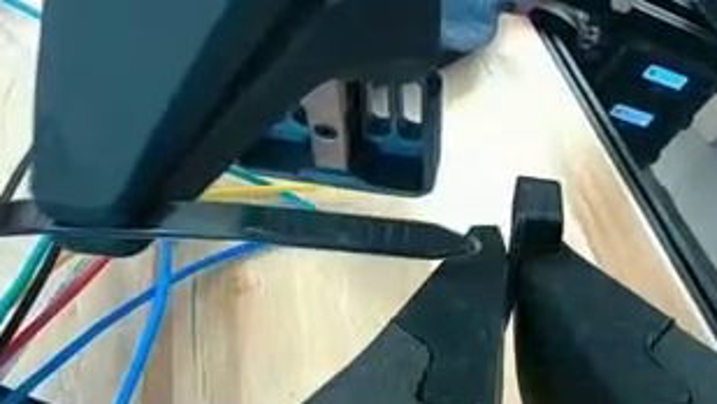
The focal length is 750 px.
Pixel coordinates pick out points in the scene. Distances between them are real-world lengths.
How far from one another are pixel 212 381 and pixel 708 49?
53.5 centimetres

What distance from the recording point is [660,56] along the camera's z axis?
581 millimetres

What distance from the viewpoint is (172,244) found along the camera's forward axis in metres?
0.224

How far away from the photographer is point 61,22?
9.7 cm

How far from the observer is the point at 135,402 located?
0.188 metres

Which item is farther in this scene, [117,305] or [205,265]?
[205,265]

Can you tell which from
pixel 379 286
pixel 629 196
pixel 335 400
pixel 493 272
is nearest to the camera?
pixel 335 400

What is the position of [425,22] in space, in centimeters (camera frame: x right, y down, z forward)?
(1.4, -3.6, 14.7)

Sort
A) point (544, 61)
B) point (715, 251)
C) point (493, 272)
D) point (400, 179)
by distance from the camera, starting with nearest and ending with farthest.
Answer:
point (493, 272) < point (400, 179) < point (544, 61) < point (715, 251)

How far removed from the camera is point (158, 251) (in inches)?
8.70

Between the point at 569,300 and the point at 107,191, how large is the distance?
55 millimetres

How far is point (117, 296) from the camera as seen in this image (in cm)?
20.5

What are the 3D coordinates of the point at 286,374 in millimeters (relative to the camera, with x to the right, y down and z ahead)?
(-19, 46, 212)

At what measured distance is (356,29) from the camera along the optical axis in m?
0.134

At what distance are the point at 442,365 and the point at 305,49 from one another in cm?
7.4

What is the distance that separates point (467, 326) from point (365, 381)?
0.045 feet

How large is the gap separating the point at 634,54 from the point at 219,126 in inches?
21.02

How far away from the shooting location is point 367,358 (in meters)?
0.068

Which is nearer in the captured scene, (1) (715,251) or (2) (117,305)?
(2) (117,305)

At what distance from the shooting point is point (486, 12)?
37.9 centimetres

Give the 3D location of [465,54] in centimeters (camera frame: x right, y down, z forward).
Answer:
(5.6, -7.7, 38.4)

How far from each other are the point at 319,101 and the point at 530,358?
106 millimetres

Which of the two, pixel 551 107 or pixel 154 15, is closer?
pixel 154 15
